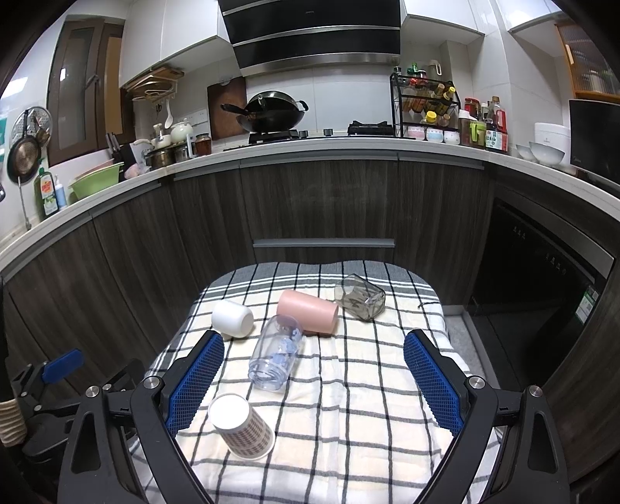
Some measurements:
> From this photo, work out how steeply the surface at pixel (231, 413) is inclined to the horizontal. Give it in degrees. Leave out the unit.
5
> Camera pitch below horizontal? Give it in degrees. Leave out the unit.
26
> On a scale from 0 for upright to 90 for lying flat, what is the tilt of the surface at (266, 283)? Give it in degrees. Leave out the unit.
90
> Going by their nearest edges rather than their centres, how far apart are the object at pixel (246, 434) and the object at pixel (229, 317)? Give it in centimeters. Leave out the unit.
18.3
